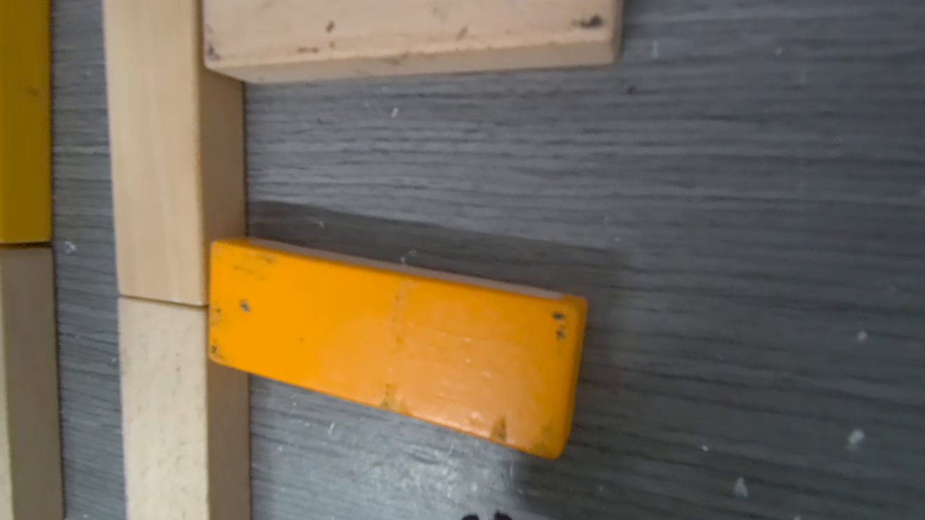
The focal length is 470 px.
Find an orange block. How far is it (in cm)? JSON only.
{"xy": [439, 347], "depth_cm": 9.6}
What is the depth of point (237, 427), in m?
0.126
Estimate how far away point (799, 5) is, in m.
0.081
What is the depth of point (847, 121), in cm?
8.0
